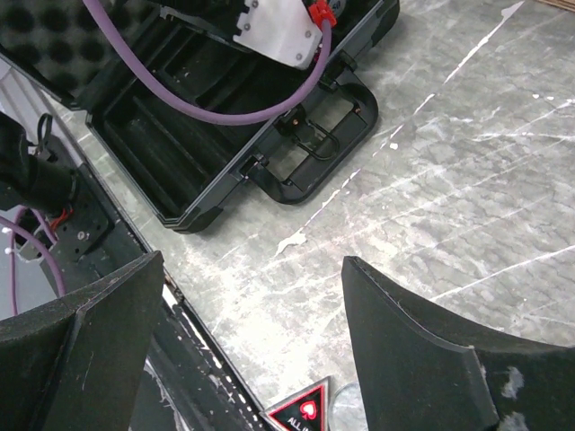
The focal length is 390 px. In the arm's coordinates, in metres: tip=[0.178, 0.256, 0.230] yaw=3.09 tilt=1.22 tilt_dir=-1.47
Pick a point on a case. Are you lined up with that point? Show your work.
Case: at (188, 159)
Going straight down, the gripper lands at: (358, 307)
Error right in the image: about -0.171 m
Error up in the image: about 0.163 m
Image right, in the arm's axes = (cos(yaw), sin(yaw)) = (cos(3.09), sin(3.09)) = (-0.999, 0.052)
Image up, in the arm's axes = (-sin(yaw), cos(yaw)) = (-0.052, -0.999)
Move = error right * image right + error up * image up = -0.171 * (-0.999, 0.052) + 0.163 * (-0.052, -0.999) = (0.162, -0.172) m
Target = tip + move = (0.178, 0.256) + (0.162, -0.172) = (0.340, 0.084) m
Distance to move = sqrt(0.162^2 + (-0.172)^2) = 0.236 m
Lined up (within 0.02 m)? 0.236 >= 0.02, so no
